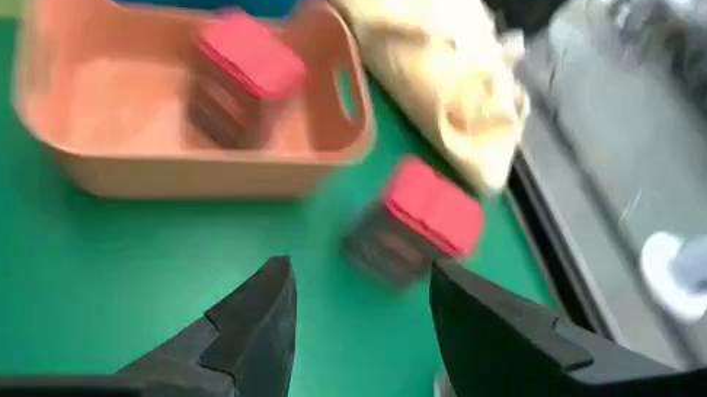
How much distance separates the camera from the spot at 221,333 (m)?

Around 0.067 m.

what is distance of the loose tin located at 434,215 to the camera
Give it in m.

I'd say 0.299 m.

What's farther from the viewpoint: the spot at 93,311 or the spot at 586,217?

Looks like the spot at 586,217.

Can you tell if the spot at 393,215 is closer to the camera than the spot at 579,191? Answer yes or no.

yes

How far back is the spot at 640,151 relative to the spot at 220,9, as seen by the camera (m)?

The spot at 640,151 sits 1.754 m further back.

